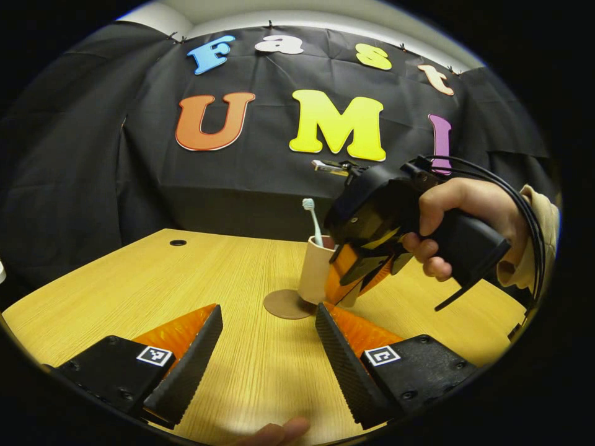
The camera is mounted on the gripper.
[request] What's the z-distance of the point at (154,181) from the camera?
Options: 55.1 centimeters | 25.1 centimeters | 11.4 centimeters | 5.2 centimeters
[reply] 55.1 centimeters
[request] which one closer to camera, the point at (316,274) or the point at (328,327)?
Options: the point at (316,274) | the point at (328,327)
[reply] the point at (328,327)
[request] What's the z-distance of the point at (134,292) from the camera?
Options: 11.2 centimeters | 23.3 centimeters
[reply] 23.3 centimeters
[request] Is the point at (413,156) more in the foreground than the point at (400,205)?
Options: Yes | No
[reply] No
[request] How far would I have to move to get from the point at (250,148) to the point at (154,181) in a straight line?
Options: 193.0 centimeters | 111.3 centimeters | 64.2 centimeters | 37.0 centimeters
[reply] 37.0 centimeters
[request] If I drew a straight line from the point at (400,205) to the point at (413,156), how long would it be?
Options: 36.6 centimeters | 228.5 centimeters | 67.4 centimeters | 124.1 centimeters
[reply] 67.4 centimeters
